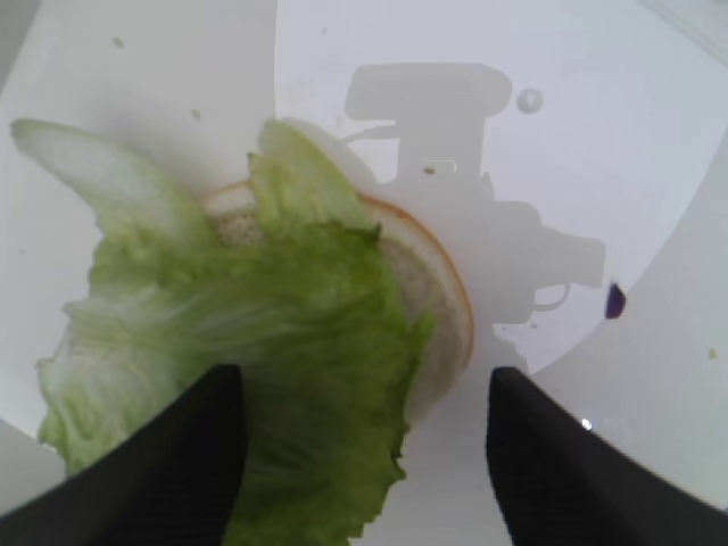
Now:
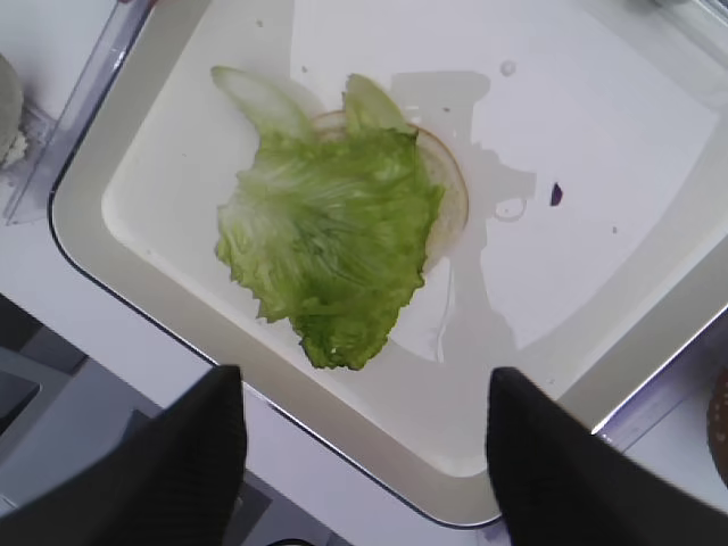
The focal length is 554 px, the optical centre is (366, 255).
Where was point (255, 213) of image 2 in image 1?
[104, 368]
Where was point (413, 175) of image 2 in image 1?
[376, 299]
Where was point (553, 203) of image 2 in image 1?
[610, 314]
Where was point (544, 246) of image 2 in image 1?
[596, 379]
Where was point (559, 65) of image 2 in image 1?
[615, 94]
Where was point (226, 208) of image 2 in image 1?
[54, 364]
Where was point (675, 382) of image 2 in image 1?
out of view
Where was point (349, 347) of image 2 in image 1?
out of view
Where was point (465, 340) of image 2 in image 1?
[476, 518]
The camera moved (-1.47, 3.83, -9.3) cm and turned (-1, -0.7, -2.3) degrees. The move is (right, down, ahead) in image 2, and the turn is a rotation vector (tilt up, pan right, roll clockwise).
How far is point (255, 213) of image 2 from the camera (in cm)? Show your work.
Same point in image 1: (104, 368)
Lens distortion: small
Corrected for the turn = (104, 368) rotated by (1, 0.7, 2.3) degrees = (109, 347)
Disparity in x = 109 − 255 = -146 px
Pixels from centre = 109 − 366 = -257 px
Depth = (focal length × move right − pixels from centre × move ahead) / disparity = (554 × (-1.47) − (-257) × (-9.3)) / (-146) = (-814.38 − 2390.1) / (-146) = -3204.48 / (-146) = 21.9 cm
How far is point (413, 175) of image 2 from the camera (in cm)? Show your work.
Same point in image 1: (376, 299)
Lens distortion: small
Corrected for the turn = (376, 299) rotated by (1, 0.7, 2.3) degrees = (381, 290)
Disparity in y = 290 − 175 = 115 px
Pixels from centre = 290 − 255 = 35 px
Depth = (focal length × move down − pixels from centre × move ahead) / disparity = (554 × 3.83 − 35 × (-9.3)) / 115 = (2121.82 − (-325.5)) / 115 = 2447.32 / 115 = 21.3 cm
